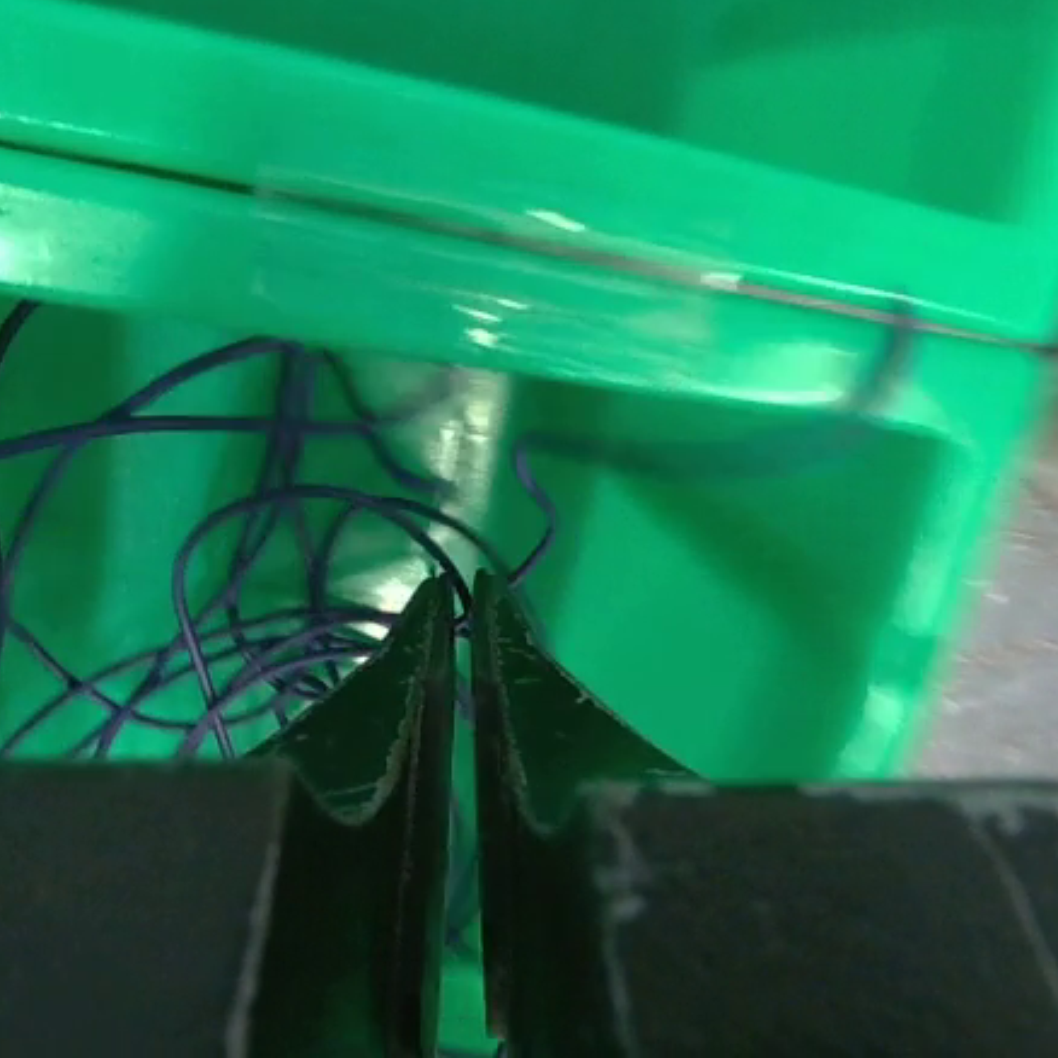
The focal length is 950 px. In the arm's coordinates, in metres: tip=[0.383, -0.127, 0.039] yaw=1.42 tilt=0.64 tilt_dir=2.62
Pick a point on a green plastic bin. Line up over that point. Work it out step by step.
Green plastic bin: pixel (858, 102)
Going straight down, the gripper lands at: (431, 562)
Error right in the image ≈ 0.043 m
Error up in the image ≈ 0.071 m
Image right, in the arm's axes = (cos(yaw), sin(yaw)) = (cos(1.42), sin(1.42)) = (0.150, 0.989)
Image up, in the arm's axes = (-sin(yaw), cos(yaw)) = (-0.989, 0.150)
Move = error right · image right + error up · image up = 0.043 · (0.150, 0.989) + 0.071 · (-0.989, 0.150) = (-0.064, 0.053) m
Target = tip + move = (0.383, -0.127) + (-0.064, 0.053) = (0.319, -0.074) m
Length of the move = √((-0.064)² + 0.053²) = 0.083 m
Lined up already (within 0.02 m)? 0.083 ≥ 0.02, so no
